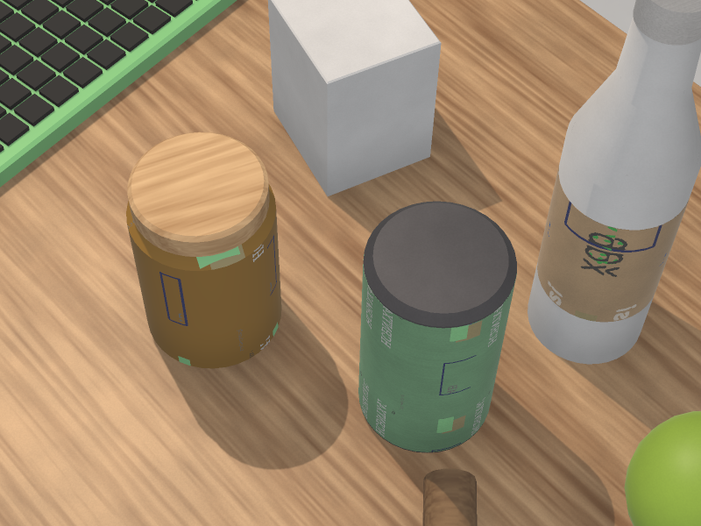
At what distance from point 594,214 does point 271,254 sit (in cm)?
15.1

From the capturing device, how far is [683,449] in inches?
22.52

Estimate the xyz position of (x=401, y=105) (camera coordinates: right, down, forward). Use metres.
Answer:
(0.027, -0.084, 0.699)

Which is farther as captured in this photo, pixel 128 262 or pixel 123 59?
pixel 123 59

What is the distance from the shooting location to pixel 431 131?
731mm

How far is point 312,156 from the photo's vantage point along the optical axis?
0.729m

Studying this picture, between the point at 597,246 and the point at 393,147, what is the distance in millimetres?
169

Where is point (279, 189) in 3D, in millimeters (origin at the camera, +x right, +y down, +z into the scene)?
(-40, -41, 734)

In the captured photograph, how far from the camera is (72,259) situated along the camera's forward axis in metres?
0.705

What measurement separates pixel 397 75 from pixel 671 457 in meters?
0.240

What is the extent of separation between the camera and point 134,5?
2.602ft

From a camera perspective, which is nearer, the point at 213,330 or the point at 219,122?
the point at 213,330

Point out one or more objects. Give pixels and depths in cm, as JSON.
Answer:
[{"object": "jar", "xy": [206, 248], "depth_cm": 58.1}, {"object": "bottle", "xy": [621, 190], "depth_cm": 55.8}]

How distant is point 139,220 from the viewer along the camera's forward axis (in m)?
0.583

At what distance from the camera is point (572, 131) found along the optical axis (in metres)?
0.572

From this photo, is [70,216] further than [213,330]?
Yes

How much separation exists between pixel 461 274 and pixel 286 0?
0.698 ft

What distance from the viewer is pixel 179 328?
63.4 cm
